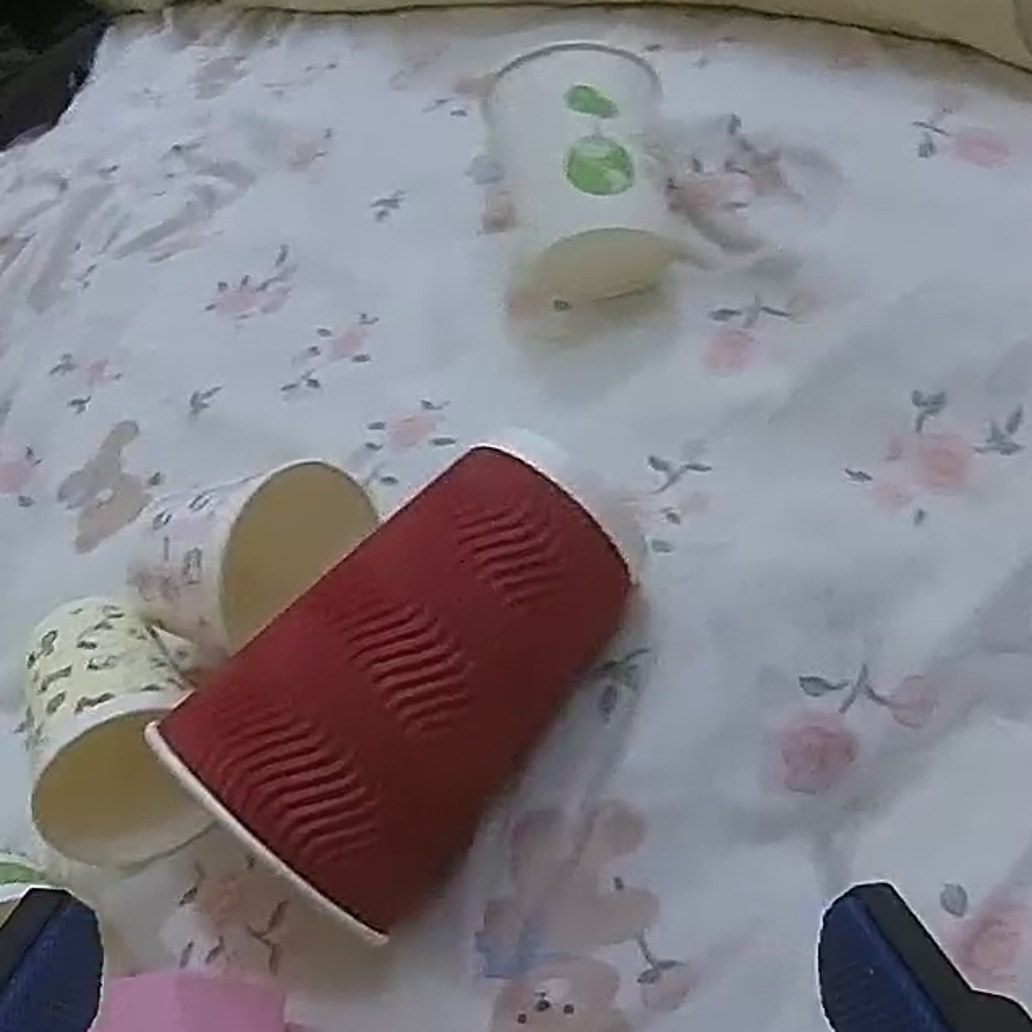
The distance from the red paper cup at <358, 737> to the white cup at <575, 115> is 0.23 meters.
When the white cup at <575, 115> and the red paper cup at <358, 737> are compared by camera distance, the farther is the white cup.
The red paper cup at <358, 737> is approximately 0.07 meters in width.
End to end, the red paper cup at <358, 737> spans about 0.12 meters.
